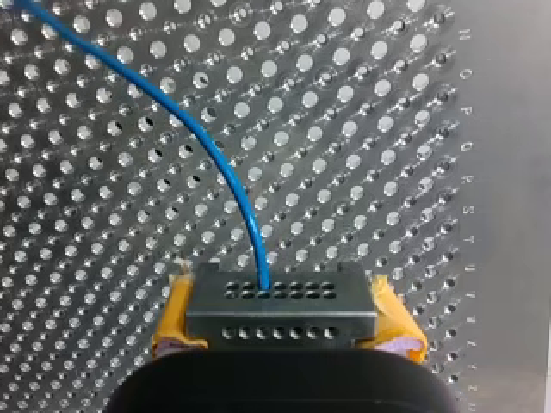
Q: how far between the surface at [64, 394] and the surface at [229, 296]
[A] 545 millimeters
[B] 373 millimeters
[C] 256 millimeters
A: B
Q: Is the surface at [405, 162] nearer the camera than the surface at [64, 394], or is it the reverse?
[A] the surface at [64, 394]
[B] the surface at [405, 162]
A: B
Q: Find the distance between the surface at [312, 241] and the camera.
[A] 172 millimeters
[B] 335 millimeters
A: B
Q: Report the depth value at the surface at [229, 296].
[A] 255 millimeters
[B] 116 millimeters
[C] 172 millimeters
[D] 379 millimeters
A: B
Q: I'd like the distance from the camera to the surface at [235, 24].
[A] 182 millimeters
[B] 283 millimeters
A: B
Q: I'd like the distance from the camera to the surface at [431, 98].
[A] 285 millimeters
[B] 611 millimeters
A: A
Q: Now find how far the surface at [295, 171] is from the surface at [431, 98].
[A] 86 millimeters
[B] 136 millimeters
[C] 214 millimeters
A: A
